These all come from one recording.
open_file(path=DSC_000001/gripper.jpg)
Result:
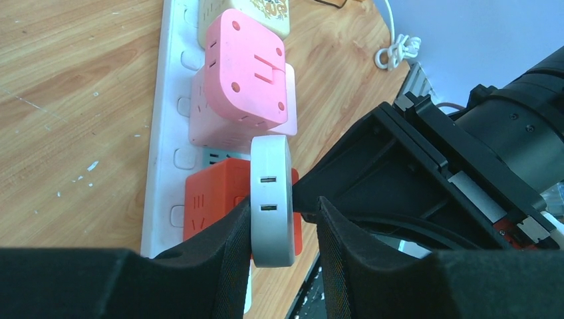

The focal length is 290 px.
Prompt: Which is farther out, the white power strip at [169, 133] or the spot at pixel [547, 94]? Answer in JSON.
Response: {"answer": "white power strip at [169, 133]"}

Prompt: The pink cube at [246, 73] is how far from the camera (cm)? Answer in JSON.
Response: {"answer_cm": 16.5}

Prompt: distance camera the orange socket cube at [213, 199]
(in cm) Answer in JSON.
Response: {"answer_cm": 17.0}

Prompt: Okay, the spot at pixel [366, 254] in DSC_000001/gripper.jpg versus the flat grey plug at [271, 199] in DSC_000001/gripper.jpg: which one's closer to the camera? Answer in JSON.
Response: {"answer": "spot at pixel [366, 254] in DSC_000001/gripper.jpg"}

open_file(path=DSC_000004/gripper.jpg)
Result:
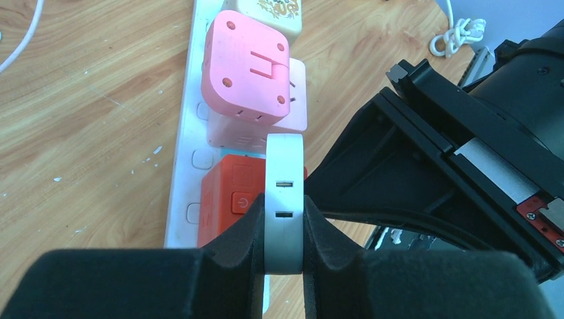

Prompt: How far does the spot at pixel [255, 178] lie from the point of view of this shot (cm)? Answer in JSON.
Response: {"answer_cm": 17.5}

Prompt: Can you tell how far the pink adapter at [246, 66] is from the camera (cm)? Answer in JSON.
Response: {"answer_cm": 17.2}

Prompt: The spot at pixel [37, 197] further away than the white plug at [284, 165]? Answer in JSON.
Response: {"answer": true}

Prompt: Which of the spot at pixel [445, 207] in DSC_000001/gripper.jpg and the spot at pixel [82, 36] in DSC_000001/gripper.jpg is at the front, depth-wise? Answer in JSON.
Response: {"answer": "spot at pixel [445, 207] in DSC_000001/gripper.jpg"}

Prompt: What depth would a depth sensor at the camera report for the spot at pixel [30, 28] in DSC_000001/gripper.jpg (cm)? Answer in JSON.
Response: {"answer_cm": 19.3}

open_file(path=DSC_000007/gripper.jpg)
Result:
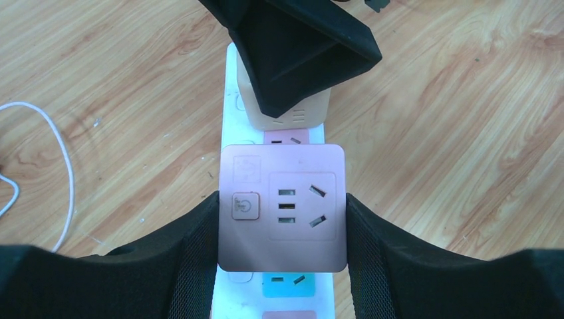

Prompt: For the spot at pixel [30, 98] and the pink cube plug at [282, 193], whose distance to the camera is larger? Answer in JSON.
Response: {"answer": "spot at pixel [30, 98]"}

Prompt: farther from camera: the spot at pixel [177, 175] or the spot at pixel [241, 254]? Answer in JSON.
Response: {"answer": "spot at pixel [177, 175]"}

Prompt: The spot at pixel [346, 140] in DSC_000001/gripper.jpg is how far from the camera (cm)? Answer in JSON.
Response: {"answer_cm": 17.0}

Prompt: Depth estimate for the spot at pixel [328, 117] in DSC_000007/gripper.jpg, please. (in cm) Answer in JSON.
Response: {"answer_cm": 25.5}

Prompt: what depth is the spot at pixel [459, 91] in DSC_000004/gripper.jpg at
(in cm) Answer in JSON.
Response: {"answer_cm": 11.4}

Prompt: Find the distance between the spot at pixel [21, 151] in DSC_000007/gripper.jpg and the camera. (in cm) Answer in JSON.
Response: {"answer_cm": 25.0}

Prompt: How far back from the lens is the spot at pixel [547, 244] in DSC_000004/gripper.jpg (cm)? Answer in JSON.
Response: {"answer_cm": 9.0}

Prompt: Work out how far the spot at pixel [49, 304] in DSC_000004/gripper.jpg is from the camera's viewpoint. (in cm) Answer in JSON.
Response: {"answer_cm": 3.1}

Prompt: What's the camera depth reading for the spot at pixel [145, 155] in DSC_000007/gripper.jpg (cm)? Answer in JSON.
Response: {"answer_cm": 24.7}

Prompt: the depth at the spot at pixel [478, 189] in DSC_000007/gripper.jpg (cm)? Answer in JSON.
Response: {"answer_cm": 23.2}

